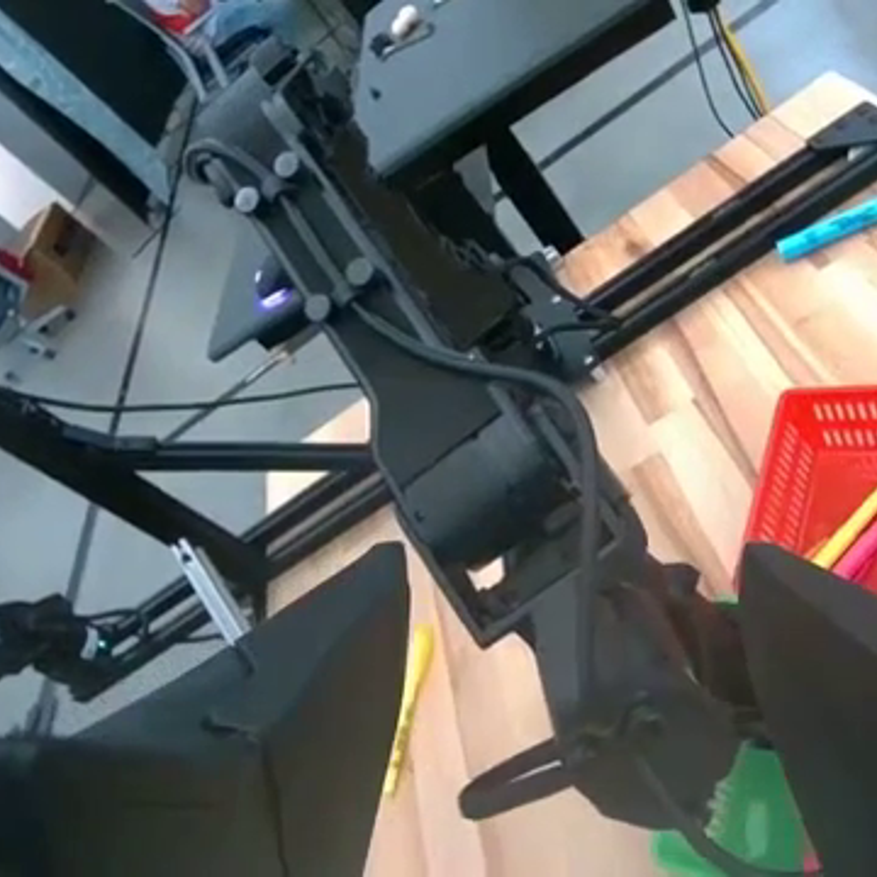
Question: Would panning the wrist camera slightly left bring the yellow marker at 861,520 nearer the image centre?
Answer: No.

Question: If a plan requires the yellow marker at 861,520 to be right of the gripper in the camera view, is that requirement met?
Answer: Yes.

